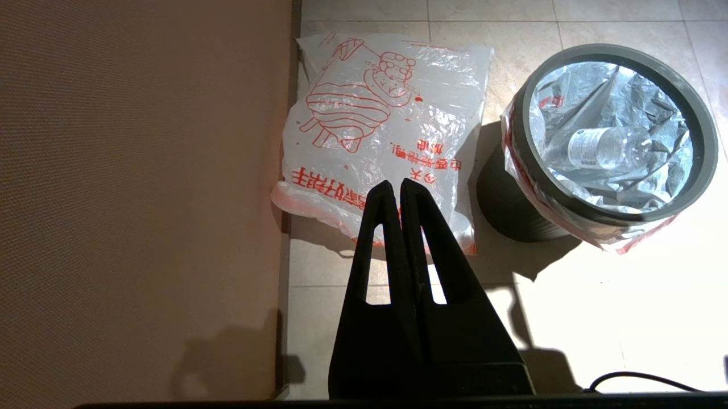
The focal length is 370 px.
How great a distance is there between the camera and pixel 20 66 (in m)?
0.170

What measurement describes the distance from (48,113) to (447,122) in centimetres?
65.1

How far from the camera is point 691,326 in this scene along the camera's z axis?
0.710 metres

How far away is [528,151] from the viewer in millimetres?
489

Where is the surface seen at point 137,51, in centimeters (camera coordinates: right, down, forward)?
(-15.1, -10.4, 24.8)

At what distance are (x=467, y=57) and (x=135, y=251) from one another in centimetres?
74.8

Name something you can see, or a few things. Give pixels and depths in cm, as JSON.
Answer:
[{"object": "new bag", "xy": [376, 130], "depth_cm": 68.1}, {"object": "bin", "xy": [505, 210], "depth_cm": 68.6}]

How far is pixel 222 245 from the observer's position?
0.400 meters

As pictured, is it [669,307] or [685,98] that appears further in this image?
[669,307]

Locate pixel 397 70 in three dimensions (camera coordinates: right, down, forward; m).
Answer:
(0.066, -0.282, 0.763)

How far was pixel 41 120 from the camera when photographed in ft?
0.591

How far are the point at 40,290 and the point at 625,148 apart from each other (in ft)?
2.275

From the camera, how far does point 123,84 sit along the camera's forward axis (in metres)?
0.235

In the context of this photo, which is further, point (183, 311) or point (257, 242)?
point (257, 242)

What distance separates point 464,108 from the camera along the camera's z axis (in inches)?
29.98

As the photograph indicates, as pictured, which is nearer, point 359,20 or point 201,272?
point 201,272

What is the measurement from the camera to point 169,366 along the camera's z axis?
11.76 inches

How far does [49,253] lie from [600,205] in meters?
0.541
